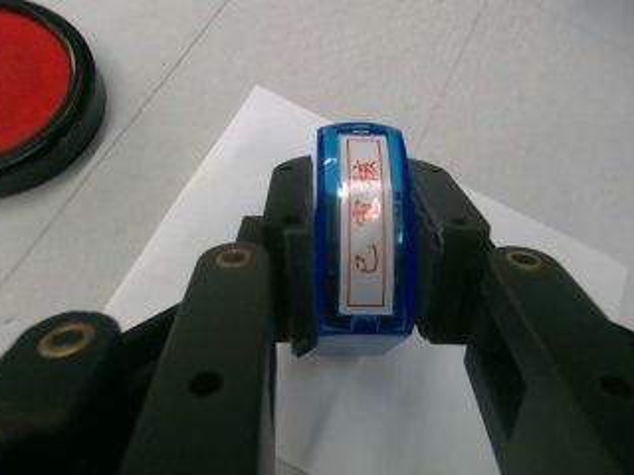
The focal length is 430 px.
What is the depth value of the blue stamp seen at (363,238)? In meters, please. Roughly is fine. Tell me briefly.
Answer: The camera sees the blue stamp seen at (363,238) at a depth of 0.08 m.
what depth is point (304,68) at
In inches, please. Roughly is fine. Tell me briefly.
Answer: From where the picture was taken, point (304,68) is about 6 in away.
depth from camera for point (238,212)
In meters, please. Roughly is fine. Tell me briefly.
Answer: Relative to the camera, point (238,212) sits at a depth of 0.14 m.
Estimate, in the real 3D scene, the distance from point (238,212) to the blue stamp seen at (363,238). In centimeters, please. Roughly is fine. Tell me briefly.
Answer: Point (238,212) and the blue stamp seen at (363,238) sit about 7 cm from each other.
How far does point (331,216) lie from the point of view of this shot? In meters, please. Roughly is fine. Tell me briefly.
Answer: Point (331,216) has a depth from the camera of 0.08 m.
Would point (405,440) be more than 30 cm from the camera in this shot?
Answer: no
